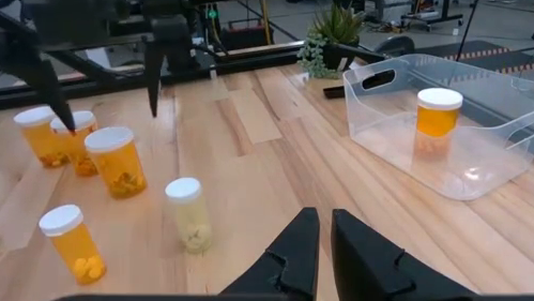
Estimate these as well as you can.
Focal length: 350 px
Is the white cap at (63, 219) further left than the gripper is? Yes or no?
yes
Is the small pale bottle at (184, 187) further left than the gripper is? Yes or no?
yes
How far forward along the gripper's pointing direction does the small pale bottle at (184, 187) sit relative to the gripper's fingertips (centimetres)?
15.5
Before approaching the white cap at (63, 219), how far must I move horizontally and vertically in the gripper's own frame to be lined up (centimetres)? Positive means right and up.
(-17.9, -7.1)
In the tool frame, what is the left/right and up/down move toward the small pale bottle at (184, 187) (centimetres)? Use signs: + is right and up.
(-9.9, -6.1)
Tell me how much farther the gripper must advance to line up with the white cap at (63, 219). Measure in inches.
4.8
